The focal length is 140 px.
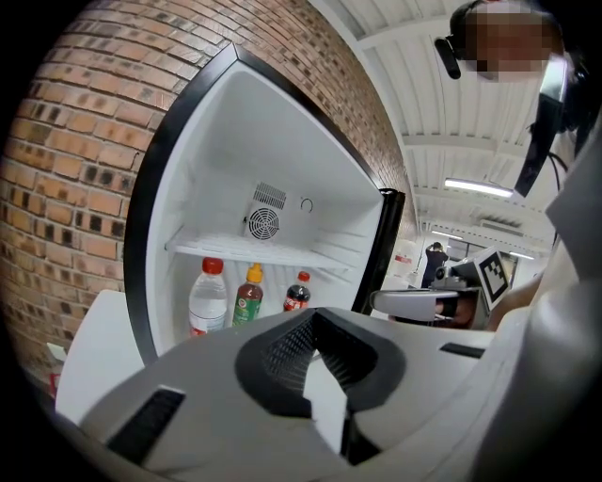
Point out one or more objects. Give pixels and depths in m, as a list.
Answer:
- orange cap (255, 273): 0.268 m
- red cap (304, 276): 0.333 m

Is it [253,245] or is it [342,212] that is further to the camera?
[342,212]

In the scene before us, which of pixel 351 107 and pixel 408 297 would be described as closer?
pixel 408 297

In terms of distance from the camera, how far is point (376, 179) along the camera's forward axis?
284 mm

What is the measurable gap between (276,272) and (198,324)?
259mm

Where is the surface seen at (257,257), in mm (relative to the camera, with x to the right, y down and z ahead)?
(-74, 30, 189)

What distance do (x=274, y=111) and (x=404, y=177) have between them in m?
2.531

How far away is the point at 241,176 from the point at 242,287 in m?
0.243

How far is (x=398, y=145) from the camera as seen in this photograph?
1.474 meters

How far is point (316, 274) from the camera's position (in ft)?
1.386

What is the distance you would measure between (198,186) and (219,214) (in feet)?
0.235

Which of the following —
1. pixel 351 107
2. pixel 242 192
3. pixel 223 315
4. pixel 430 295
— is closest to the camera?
pixel 430 295

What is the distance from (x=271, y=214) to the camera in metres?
0.359

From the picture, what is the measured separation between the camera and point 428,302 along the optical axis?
0.425 ft

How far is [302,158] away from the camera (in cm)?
24.6

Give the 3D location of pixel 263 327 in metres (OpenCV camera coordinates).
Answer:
(-0.028, 0.054, 0.073)

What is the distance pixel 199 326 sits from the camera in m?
0.164

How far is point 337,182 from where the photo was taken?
1.023 ft
